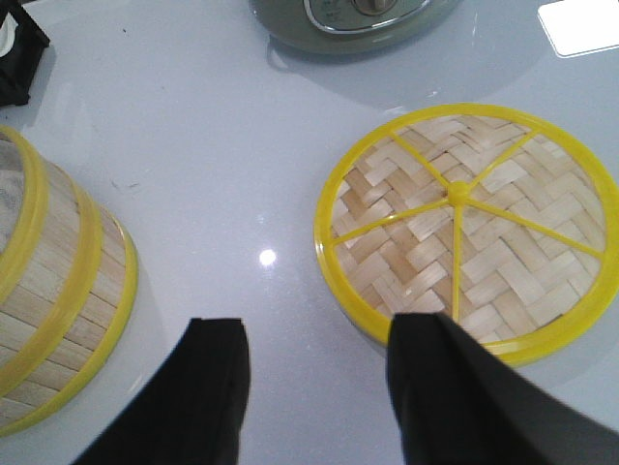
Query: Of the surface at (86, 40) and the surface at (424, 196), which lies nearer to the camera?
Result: surface at (424, 196)
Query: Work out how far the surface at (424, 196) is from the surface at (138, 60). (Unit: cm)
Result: 41.0
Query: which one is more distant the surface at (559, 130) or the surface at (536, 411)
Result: surface at (559, 130)
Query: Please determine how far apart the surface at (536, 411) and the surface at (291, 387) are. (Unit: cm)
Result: 28.8
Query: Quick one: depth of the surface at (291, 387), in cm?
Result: 34.0
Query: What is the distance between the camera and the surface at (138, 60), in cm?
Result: 58.1
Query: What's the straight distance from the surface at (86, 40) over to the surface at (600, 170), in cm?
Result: 60.7
